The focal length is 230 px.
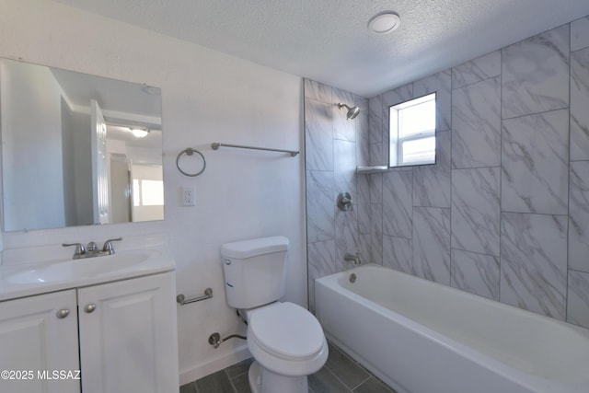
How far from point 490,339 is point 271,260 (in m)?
1.58

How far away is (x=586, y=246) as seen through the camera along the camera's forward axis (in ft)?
4.23

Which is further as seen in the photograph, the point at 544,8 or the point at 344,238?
the point at 344,238

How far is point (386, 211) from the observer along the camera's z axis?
2277 millimetres

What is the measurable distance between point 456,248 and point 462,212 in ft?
0.95

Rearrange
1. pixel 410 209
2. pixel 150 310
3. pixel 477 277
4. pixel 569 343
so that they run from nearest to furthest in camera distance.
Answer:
pixel 150 310 → pixel 569 343 → pixel 477 277 → pixel 410 209

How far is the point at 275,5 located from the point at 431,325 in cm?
243

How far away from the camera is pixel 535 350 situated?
1.41 m

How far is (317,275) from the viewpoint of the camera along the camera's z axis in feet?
6.72

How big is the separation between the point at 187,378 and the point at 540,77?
113 inches

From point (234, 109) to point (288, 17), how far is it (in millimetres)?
666

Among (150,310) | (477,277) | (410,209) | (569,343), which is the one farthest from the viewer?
(410,209)

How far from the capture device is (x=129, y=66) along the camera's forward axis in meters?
1.33

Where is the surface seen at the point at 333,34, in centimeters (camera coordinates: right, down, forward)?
(24, -98, 141)

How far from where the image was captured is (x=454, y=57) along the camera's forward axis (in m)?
1.66

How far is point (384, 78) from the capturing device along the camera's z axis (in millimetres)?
1984

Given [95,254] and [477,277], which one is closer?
[95,254]

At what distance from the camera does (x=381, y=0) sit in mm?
1164

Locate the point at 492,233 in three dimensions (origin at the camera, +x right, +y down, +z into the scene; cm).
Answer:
(138, 26, 162)

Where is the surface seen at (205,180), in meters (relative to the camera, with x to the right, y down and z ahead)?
(-0.59, -0.10, 1.56)

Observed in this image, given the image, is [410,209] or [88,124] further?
[410,209]

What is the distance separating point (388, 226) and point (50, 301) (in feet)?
7.57

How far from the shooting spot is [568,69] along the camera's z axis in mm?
1320
